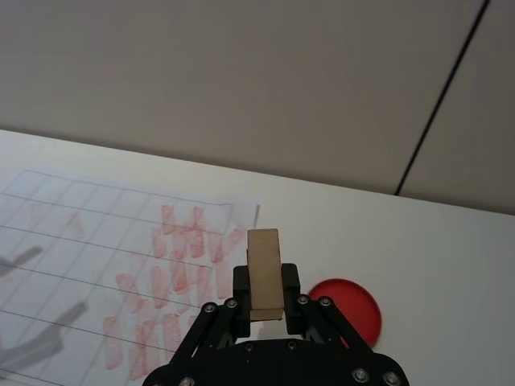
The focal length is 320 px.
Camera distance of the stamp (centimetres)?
16.3 cm.
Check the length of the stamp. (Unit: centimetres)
4.7 cm.
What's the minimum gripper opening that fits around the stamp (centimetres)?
1.7 cm.
